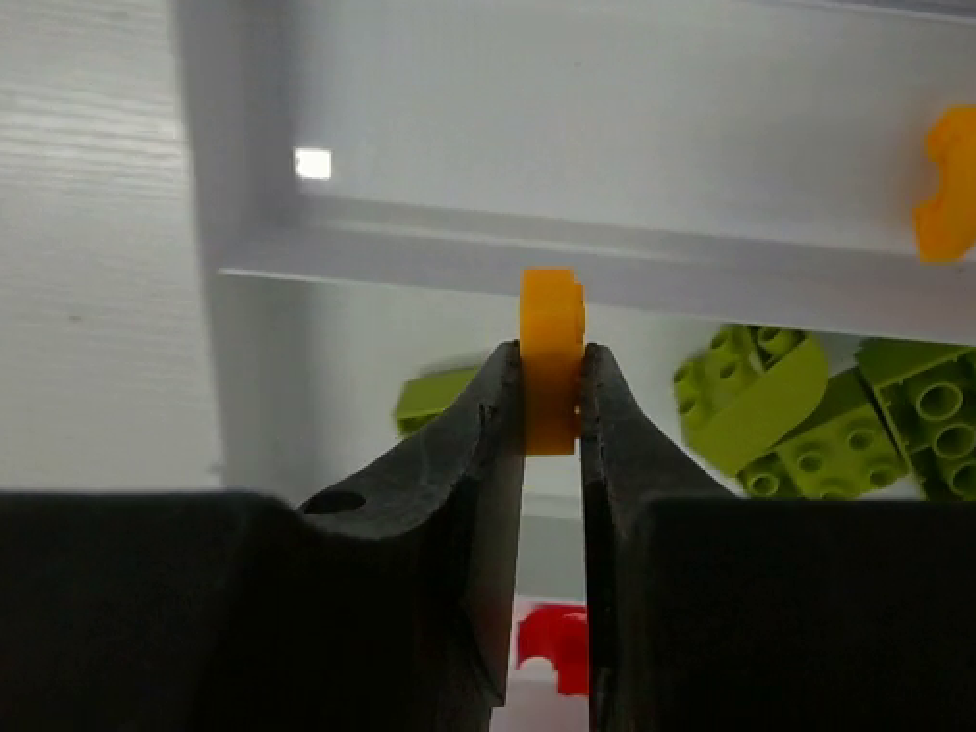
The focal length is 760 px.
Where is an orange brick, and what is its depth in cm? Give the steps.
Location: (551, 313)
Endpoints: (548, 454), (554, 269)
Size in the image = sqrt((554 - 548)**2 + (454 - 269)**2) = 185 px
Physical size ~ 3.3 cm
Depth = focal length * physical size / size in the image = 760 * 3.3 / 185 = 13.6 cm
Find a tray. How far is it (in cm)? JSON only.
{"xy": [191, 97], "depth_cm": 17.2}
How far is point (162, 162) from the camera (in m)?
0.22
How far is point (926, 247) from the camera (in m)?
0.21
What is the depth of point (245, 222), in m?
0.21
